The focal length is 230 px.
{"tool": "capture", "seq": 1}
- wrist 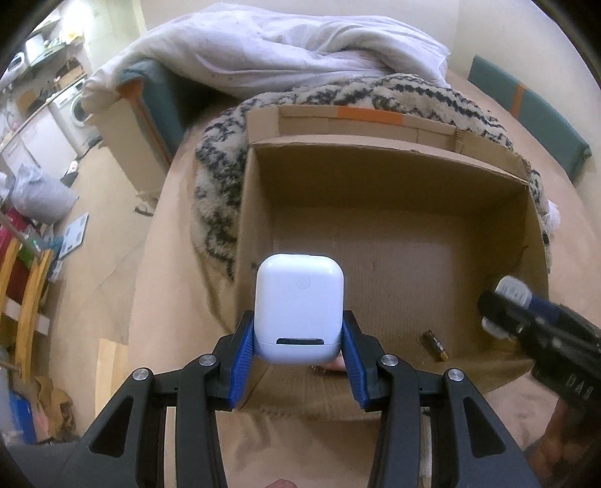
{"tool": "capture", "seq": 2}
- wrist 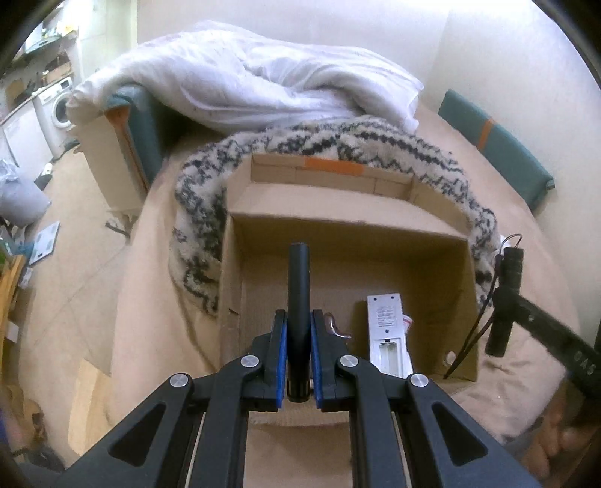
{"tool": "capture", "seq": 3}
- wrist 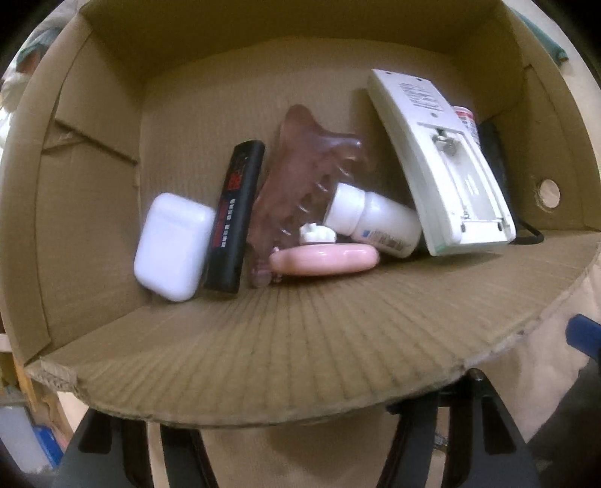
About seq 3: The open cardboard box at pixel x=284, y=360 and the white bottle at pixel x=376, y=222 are 7.9 centimetres apart.
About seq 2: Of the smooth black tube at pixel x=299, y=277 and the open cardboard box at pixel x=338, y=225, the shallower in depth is the smooth black tube.
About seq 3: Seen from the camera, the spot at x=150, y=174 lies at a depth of 12.2 centimetres.
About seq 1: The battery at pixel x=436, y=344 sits 20.5 centimetres from the camera.
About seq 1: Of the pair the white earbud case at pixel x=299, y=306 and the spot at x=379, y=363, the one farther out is the white earbud case at pixel x=299, y=306.
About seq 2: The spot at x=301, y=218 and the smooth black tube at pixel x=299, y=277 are 10.9 centimetres apart.
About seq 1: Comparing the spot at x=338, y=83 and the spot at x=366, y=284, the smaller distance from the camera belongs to the spot at x=366, y=284.
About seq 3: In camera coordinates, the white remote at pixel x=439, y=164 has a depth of 8.2 centimetres.
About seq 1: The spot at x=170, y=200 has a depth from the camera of 33.4 centimetres.
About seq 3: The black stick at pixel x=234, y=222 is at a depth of 10.3 centimetres.
